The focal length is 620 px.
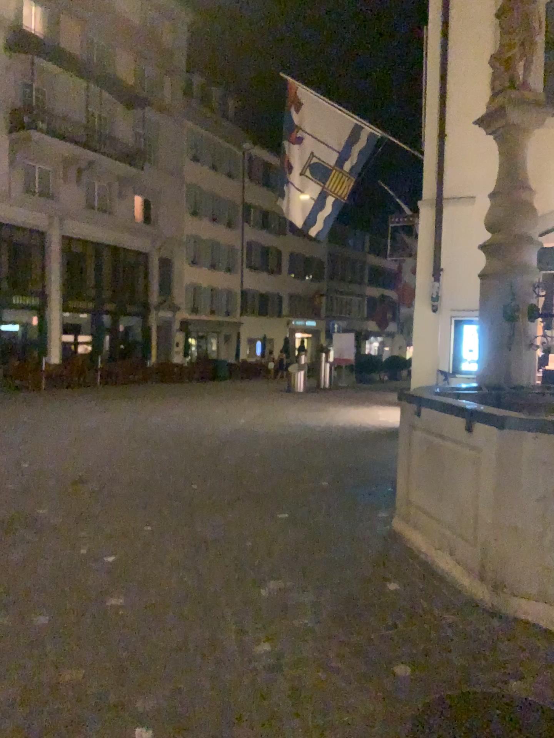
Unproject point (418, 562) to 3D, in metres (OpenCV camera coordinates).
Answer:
(0.96, 1.36, 4.18)

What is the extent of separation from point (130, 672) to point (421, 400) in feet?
8.75

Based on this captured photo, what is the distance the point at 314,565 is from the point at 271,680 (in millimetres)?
1287

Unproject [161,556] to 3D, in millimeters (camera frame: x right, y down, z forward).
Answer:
(-793, 1359, 4305)

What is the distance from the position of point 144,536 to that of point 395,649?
2188mm

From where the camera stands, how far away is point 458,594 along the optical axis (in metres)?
3.69

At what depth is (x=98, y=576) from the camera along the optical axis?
399 centimetres

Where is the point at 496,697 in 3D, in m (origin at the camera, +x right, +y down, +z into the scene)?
(0.96, 1.47, 2.70)

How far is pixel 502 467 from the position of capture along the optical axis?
11.5ft

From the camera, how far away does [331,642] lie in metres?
3.19

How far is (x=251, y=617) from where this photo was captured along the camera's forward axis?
3475 mm

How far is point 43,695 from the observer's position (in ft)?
8.84

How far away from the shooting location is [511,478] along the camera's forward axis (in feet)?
11.3

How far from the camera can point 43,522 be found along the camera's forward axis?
479 cm

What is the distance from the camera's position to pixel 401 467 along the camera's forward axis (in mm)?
4816
